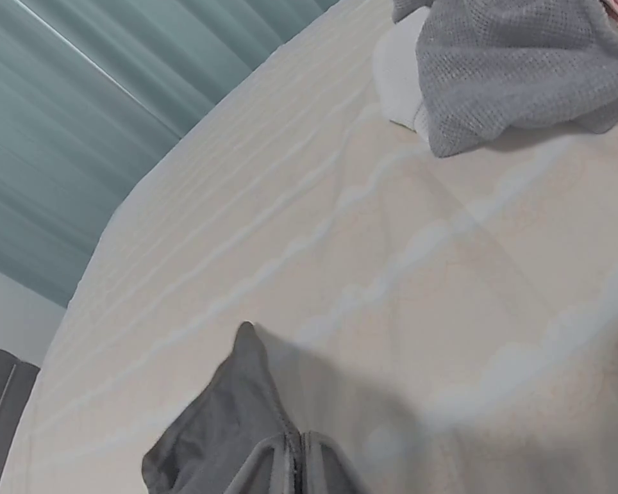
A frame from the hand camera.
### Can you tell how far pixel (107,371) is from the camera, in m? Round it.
0.35

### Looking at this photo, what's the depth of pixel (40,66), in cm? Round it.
106

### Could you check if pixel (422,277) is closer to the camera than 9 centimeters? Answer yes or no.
no

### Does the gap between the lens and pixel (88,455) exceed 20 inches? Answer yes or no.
no

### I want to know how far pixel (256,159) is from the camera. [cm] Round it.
42

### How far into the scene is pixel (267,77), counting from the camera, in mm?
715

